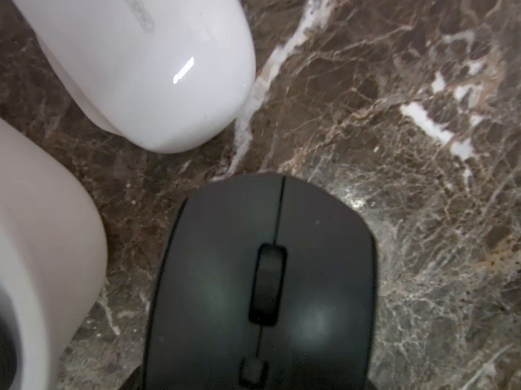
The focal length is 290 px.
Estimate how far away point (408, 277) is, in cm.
13.7
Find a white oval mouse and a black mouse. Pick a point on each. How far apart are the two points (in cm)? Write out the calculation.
White oval mouse: pixel (143, 31), depth ≈ 8.0 cm
Black mouse: pixel (262, 308), depth ≈ 6.4 cm
Gap in the image plane ≈ 7.5 cm
Depth gap = 8.0 - 6.4 = 1.6 cm
Total distance = √(gap in the image plane² + depth gap²) = √(7.5² + 1.6²) = 7.7 cm
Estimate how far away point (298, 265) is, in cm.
6.4
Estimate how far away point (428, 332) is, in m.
0.144
